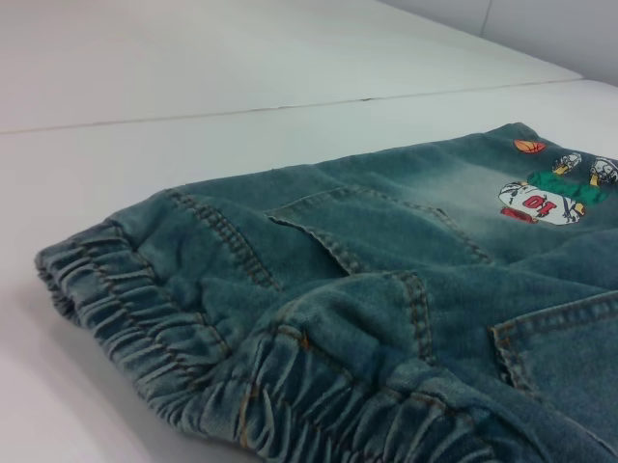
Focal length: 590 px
lens-to-gathered waist seen at column 193, row 347 distance (cm) = 25.1
lens-to-point column 289, row 241 distance (cm) = 32.5
lens-to-point column 560, row 216 distance (cm) = 44.8
lens-to-point column 371, row 425 distance (cm) = 21.9
lens-to-point column 115, row 145 distance (cm) = 43.2
